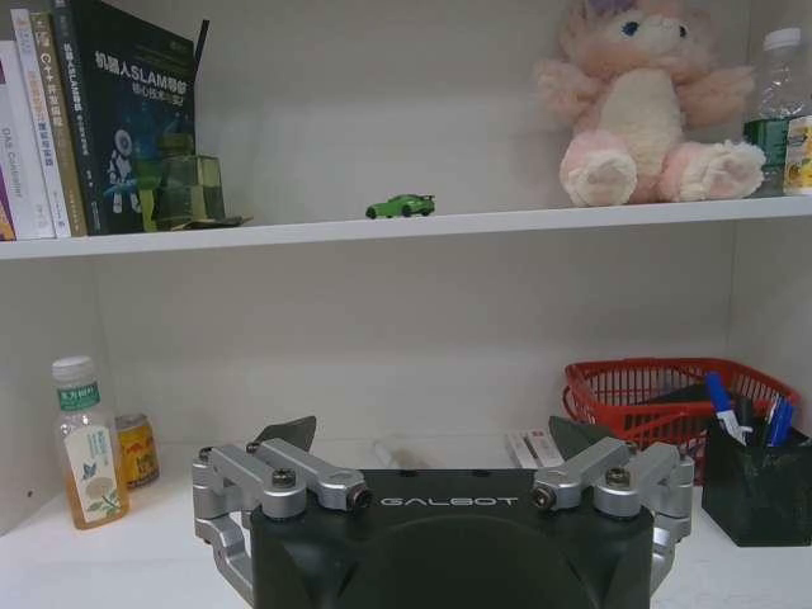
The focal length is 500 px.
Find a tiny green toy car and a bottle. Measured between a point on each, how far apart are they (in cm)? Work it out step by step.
Tiny green toy car: pixel (404, 206), depth ≈ 53.6 cm
Bottle: pixel (89, 449), depth ≈ 58.2 cm
Gap across the image ≈ 46.1 cm
Depth gap = 58.2 - 53.6 = 4.6 cm
Distance = sqrt(gap across the image^2 + depth gap^2) = sqrt(46.1^2 + 4.6^2) = 46.3 cm
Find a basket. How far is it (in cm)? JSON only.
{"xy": [622, 396], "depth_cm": 74.8}
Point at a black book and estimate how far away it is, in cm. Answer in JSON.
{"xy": [128, 70], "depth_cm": 59.5}
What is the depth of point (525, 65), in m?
0.68
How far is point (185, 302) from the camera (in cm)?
77.1
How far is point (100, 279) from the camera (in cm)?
77.1
